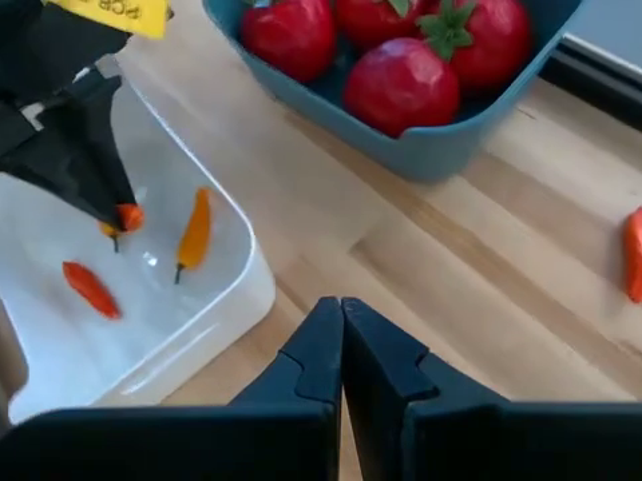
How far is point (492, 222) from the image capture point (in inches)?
10.75

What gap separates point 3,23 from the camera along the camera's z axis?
15.8cm

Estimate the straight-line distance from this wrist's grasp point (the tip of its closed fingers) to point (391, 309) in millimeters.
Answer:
157

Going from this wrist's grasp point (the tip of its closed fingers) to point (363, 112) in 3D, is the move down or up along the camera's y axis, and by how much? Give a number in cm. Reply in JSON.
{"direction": "up", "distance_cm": 9.4}

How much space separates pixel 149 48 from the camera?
37.4cm

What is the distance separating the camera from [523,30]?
0.25m

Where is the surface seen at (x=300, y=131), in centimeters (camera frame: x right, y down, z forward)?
(-1.5, -8.0, 31.9)

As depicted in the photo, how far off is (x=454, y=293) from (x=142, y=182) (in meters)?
0.23

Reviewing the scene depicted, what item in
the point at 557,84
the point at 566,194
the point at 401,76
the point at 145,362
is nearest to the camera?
the point at 145,362

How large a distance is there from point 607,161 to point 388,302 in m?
0.17

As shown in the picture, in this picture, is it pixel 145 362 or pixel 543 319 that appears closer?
pixel 145 362

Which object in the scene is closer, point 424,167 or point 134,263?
point 424,167

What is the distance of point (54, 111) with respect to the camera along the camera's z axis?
0.21 meters

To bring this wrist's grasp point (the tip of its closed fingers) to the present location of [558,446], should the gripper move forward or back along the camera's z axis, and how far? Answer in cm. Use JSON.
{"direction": "back", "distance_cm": 7.4}

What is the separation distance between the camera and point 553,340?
0.24 m

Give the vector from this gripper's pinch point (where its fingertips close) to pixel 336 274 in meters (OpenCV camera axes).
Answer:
(0.003, 0.003, 0.164)

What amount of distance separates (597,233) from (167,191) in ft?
0.92

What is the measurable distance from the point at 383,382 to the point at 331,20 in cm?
27.9

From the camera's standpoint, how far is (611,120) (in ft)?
0.94

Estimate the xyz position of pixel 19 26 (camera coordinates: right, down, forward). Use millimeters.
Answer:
(-116, -82, 160)

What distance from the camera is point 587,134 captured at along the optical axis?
0.29m

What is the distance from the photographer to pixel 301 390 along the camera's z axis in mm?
61

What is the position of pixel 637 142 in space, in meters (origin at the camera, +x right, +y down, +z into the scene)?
(0.199, -0.062, 0.279)

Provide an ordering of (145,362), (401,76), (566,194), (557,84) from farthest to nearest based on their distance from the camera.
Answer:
(557,84) → (566,194) → (401,76) → (145,362)

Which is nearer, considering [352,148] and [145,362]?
[145,362]

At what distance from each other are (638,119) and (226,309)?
0.28 m

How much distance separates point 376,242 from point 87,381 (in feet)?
0.64
